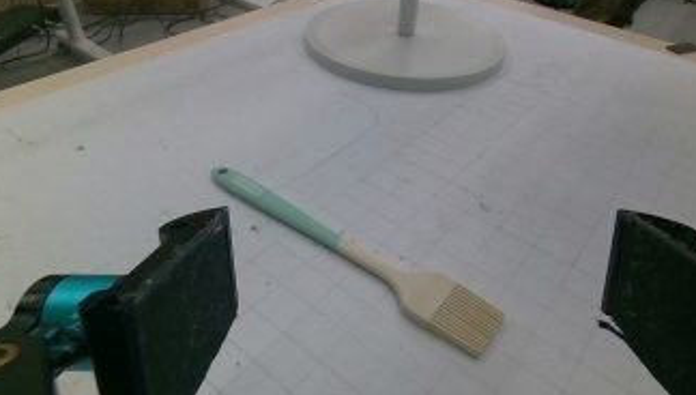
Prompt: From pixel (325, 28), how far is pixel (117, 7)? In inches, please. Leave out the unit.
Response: 77.1

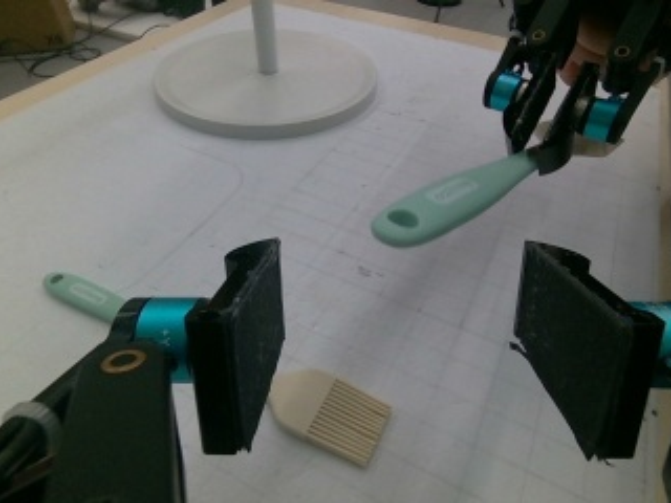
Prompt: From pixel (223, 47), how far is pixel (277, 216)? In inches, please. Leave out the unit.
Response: 10.1

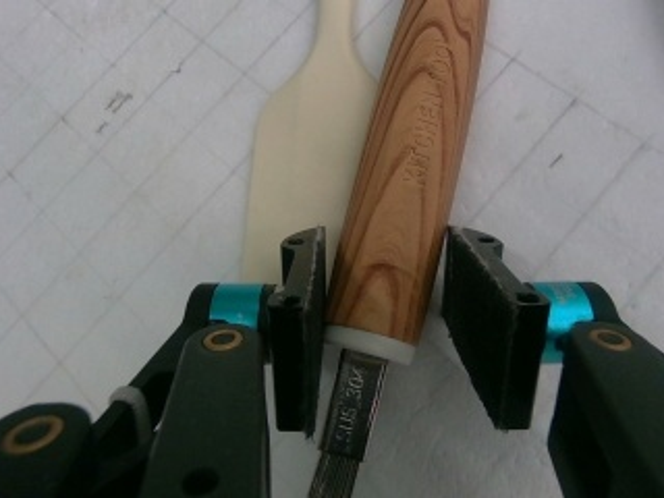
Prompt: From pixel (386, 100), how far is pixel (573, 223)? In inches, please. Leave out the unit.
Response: 2.1

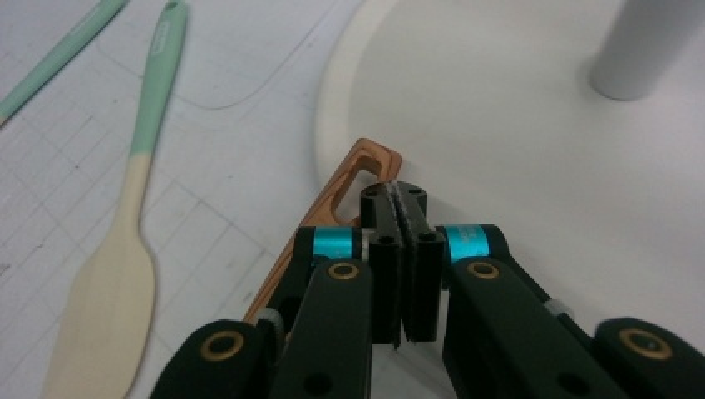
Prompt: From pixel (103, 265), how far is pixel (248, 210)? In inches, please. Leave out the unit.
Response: 2.5

